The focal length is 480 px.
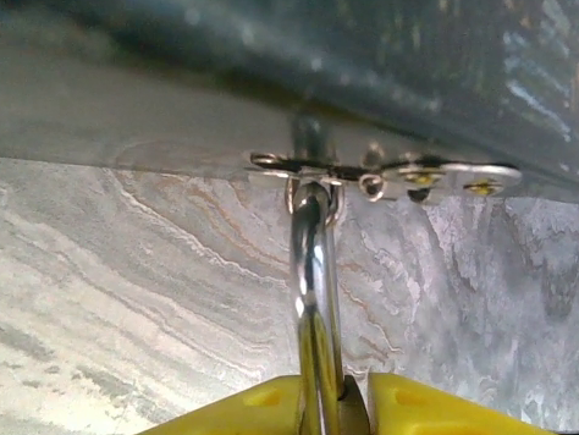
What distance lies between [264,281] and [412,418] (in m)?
0.076

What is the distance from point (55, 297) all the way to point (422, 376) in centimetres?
16.2

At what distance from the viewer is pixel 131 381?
111 mm

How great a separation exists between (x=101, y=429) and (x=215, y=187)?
2.40 inches

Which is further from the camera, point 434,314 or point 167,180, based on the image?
point 434,314

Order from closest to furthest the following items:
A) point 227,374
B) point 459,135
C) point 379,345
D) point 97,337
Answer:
point 459,135, point 97,337, point 227,374, point 379,345

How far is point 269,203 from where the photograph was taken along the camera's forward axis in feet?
0.457

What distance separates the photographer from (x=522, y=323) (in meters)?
0.304

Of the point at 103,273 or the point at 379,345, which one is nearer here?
the point at 103,273

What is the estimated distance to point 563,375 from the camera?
15.25 inches

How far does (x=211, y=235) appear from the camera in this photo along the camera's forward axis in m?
0.126

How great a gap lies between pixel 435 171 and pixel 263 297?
0.099m

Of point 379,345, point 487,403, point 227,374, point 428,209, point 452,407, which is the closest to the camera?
point 452,407

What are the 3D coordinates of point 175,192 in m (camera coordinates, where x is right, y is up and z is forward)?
(-0.027, 0.006, 0.117)

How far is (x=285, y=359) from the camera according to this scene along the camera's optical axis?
0.147 m

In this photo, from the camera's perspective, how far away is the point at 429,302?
0.211 m

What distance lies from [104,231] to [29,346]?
0.026m

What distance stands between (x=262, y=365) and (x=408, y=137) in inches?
4.51

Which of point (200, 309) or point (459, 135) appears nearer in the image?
point (459, 135)

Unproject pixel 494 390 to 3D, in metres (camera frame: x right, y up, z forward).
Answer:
(0.121, -0.102, 0.273)

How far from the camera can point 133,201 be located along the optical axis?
0.110 meters

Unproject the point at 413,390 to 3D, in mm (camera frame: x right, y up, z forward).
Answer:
(21, -29, 79)

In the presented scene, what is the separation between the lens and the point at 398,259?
19.1cm
